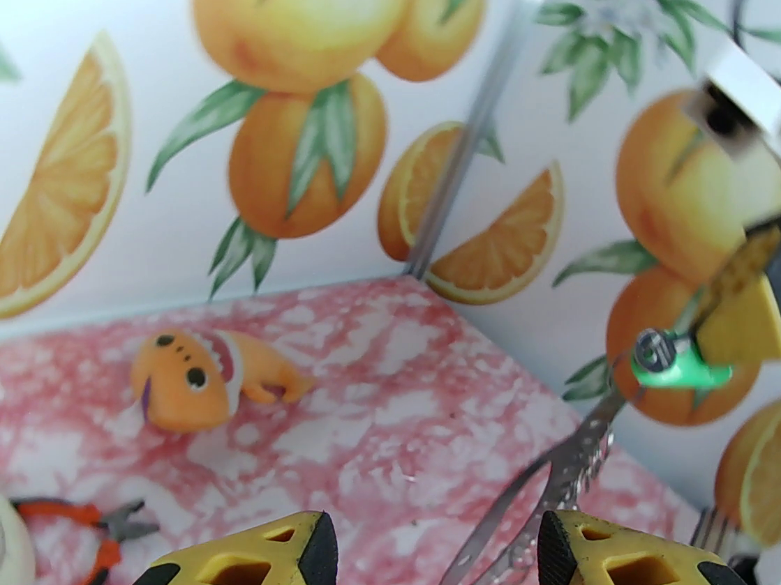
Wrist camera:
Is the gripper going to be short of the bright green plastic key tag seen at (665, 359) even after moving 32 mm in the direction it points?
Yes

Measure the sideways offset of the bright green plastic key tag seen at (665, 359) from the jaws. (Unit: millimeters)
95 mm to the right, roughly.

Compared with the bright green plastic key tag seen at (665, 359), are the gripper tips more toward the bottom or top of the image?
The gripper tips are nearer the bottom of the image than the bright green plastic key tag seen at (665, 359).

